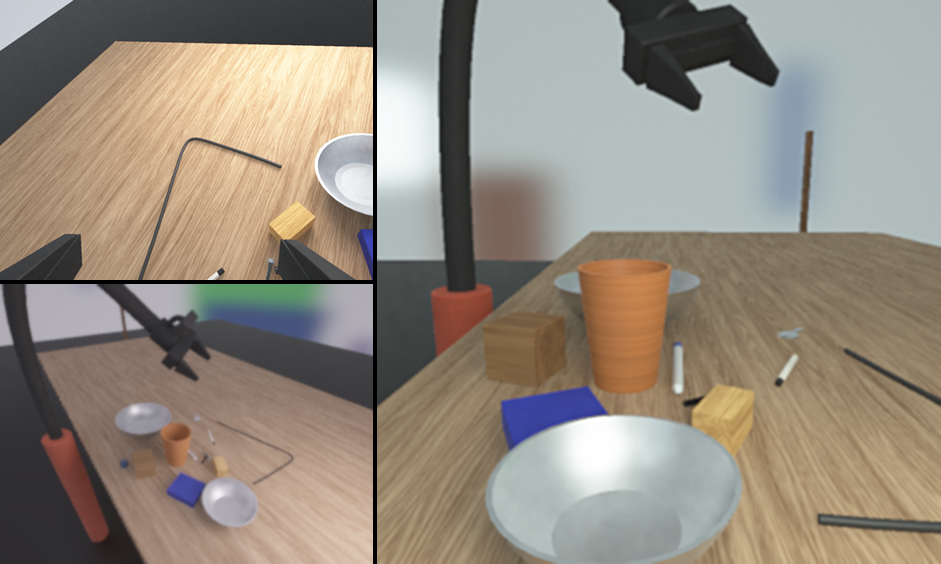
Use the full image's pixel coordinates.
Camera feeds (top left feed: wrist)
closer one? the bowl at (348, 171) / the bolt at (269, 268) The bolt is closer.
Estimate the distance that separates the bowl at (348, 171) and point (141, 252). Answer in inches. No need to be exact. Roughly 14 inches.
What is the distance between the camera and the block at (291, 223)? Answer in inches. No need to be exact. 13 inches from the camera.
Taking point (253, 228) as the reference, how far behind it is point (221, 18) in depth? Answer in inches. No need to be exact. I'd say 73 inches.
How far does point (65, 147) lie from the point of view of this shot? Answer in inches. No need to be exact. About 24 inches from the camera.
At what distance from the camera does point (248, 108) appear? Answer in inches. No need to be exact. I'd say 21 inches.
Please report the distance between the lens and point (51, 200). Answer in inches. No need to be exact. Point (51, 200) sits about 20 inches away.
